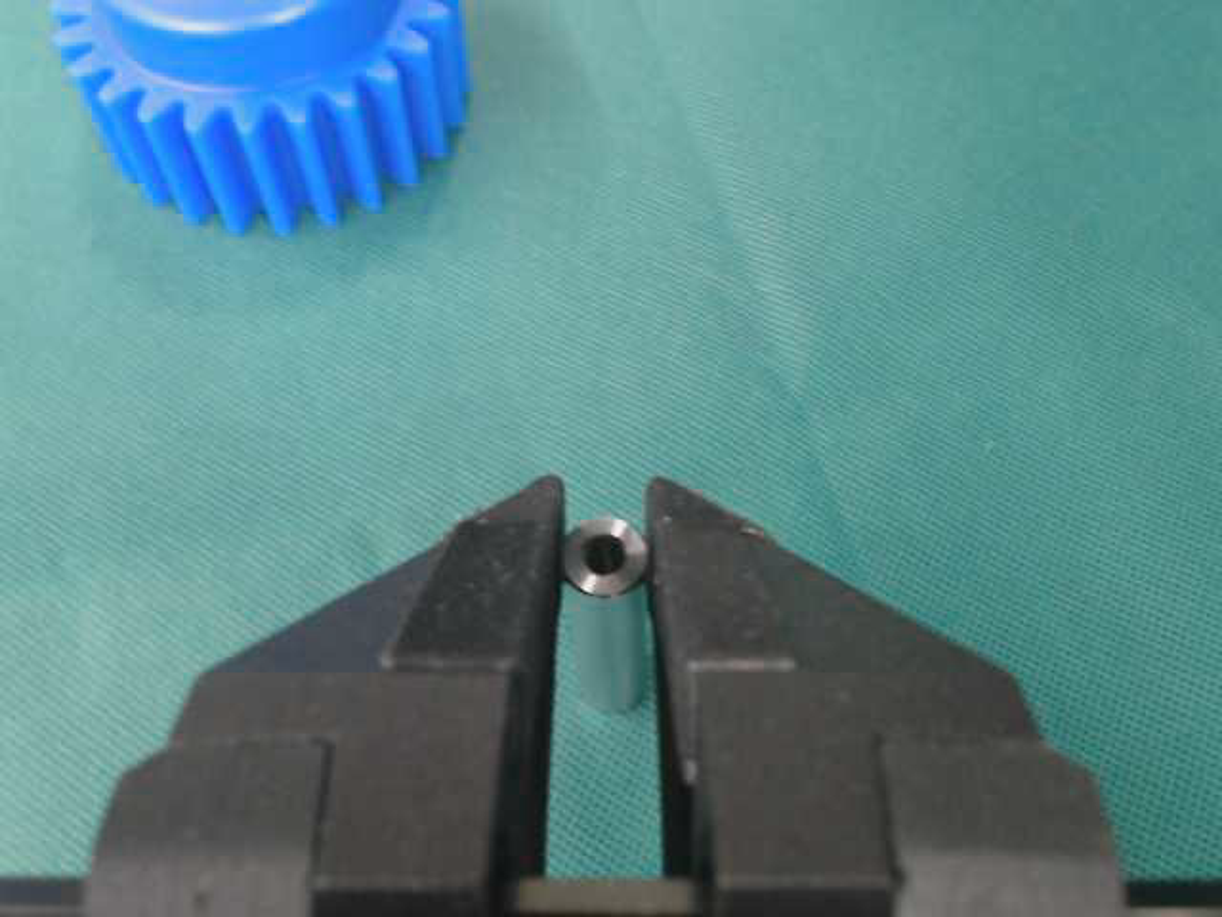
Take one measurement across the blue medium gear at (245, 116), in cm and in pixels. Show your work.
Real size ~ 7.2 cm
Opposite edges: (92, 116), (463, 116)
Apparent size = 463 - 92 = 371 px
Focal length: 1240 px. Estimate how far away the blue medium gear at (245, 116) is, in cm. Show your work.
Depth = focal length * real size / apparent size = 1240 * 7.2 / 371 = 24.1 cm
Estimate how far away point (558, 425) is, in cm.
22.6
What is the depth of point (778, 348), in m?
0.234
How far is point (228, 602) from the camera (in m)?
0.208
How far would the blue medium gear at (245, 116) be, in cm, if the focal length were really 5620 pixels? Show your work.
Depth = focal length * real size / apparent size = 5620 * 7.2 / 371 = 109.1 cm
